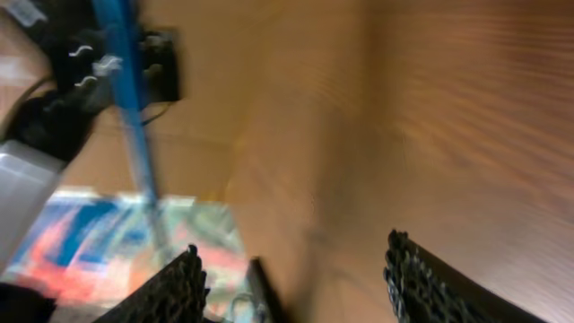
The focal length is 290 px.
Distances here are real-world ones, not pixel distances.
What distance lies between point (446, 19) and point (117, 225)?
3.276 ft

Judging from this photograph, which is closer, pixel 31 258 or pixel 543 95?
pixel 543 95

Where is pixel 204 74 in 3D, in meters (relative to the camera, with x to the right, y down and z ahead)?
(-0.223, -0.243, 0.819)

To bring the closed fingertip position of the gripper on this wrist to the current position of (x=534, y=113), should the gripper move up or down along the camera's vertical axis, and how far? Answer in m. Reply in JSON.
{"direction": "up", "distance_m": 0.071}

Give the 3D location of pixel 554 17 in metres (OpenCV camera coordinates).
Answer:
(0.205, -0.108, 0.219)

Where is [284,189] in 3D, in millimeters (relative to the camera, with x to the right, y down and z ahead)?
(1, 60, 596)

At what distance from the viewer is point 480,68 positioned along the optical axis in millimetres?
264

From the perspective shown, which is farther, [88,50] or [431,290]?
[88,50]

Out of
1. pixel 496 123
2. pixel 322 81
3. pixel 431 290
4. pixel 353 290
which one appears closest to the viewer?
pixel 431 290

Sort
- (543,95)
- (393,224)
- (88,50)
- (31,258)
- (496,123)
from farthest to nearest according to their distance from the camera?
(31,258), (393,224), (496,123), (543,95), (88,50)

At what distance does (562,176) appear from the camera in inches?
7.98

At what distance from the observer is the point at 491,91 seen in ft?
0.829

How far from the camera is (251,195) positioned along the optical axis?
76.9cm

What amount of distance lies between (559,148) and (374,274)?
222 millimetres

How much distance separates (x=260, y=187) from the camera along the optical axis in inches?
28.18

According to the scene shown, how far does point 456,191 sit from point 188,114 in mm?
745

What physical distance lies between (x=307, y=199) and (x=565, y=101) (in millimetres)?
362

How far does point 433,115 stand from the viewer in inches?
11.92

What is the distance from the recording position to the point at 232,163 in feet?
3.129

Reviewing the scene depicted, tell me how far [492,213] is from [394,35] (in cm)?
24.3

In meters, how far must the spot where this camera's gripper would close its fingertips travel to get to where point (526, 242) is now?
0.221

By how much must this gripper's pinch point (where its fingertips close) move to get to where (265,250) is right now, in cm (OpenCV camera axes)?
(-4.0, 16.5, 54.8)

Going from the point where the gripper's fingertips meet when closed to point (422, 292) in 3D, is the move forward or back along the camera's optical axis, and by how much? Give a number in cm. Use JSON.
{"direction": "back", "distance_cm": 2.0}

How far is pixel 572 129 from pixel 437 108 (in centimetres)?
11.3

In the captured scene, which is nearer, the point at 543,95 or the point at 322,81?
the point at 543,95

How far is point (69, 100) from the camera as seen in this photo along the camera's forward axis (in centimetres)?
23.1

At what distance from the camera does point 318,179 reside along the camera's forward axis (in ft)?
1.593
